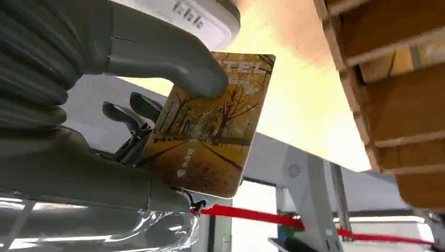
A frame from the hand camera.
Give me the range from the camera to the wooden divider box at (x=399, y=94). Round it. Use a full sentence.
From the viewpoint of this photo, the wooden divider box at (x=399, y=94) is 13 cm away.

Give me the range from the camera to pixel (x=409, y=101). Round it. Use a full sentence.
From the viewpoint of this photo, pixel (x=409, y=101) is 12 cm away.

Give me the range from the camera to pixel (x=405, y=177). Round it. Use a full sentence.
From the viewpoint of this photo, pixel (x=405, y=177) is 14 cm away.

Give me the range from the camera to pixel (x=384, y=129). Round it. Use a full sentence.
From the viewpoint of this photo, pixel (x=384, y=129) is 12 cm away.

